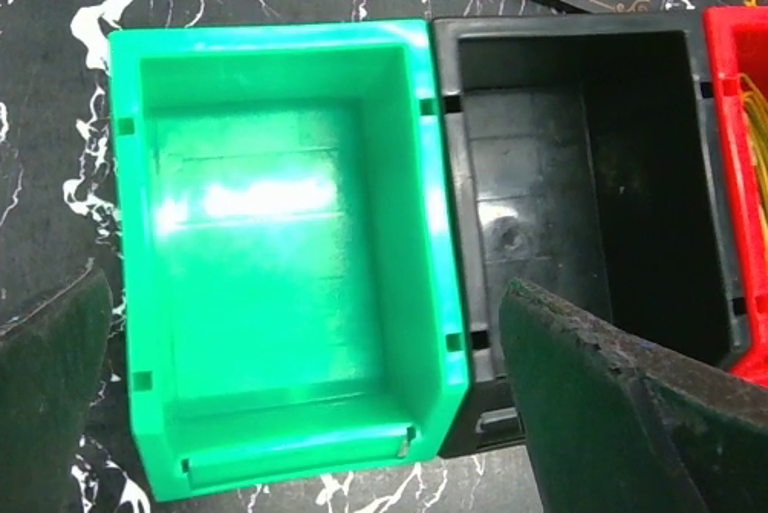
Give an estimate of the overall length of the green bin at (x=300, y=371). I need it in cm.

The maximum extent of the green bin at (x=300, y=371) is roughly 17.9 cm.

Hey, how wide's the green bin at (x=300, y=371) (cm)?

For the green bin at (x=300, y=371), the width is 12.0 cm.

From the camera, how far is the green bin at (x=300, y=371) (cm)?

As far as I can tell, the green bin at (x=300, y=371) is 30.7 cm from the camera.

Report the point-to-point distance between the green bin at (x=300, y=371) and the black bin at (x=580, y=114). I need it in cm.

As the crow flies, the green bin at (x=300, y=371) to the black bin at (x=580, y=114) is 19.1 cm.

